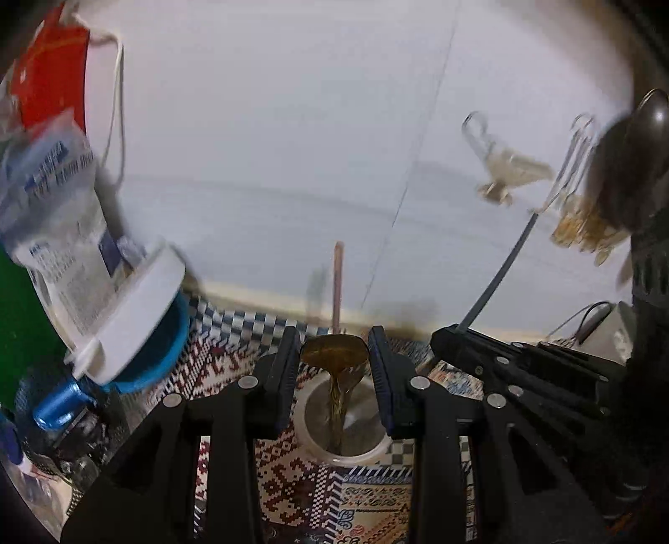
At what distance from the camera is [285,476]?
0.21 meters

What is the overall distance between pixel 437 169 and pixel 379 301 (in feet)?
0.61

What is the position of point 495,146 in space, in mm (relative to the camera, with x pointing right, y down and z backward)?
(155, -120, -193)

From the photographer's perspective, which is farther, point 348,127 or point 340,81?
point 348,127

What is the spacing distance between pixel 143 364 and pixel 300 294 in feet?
0.73

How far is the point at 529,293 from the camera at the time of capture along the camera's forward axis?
0.31 metres

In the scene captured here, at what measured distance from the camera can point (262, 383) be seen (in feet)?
0.26

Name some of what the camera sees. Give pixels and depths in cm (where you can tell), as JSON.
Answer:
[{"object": "thin dark stick", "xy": [499, 274]}, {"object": "white cup", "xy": [305, 434], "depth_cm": 18.2}, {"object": "patterned cloth", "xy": [293, 485], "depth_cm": 20.5}, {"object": "brass spoon", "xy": [334, 356], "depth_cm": 11.9}]

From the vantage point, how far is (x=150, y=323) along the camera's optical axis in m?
0.17

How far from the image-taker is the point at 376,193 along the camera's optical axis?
0.793 feet

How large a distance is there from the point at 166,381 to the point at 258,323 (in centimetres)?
15.6

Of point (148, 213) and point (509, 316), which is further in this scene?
point (509, 316)

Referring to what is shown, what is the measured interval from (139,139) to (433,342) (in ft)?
1.13

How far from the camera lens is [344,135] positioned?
8.14 inches

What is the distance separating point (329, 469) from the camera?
226 mm

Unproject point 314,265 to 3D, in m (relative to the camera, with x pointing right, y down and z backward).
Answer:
(-0.024, -0.005, -0.307)

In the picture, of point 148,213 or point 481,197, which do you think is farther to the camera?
point 148,213

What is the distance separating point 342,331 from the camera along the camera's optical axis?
35.2cm
